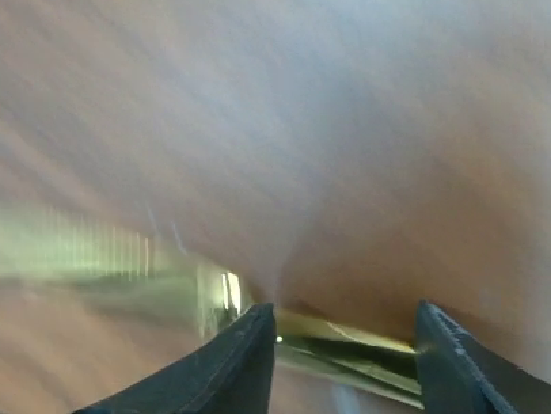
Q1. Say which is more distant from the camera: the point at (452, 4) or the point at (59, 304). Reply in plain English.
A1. It would be the point at (59, 304).

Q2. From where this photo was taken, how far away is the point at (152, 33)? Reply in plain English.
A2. Around 15.8 cm.

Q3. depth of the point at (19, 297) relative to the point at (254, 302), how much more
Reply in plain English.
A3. 3.6 cm behind.

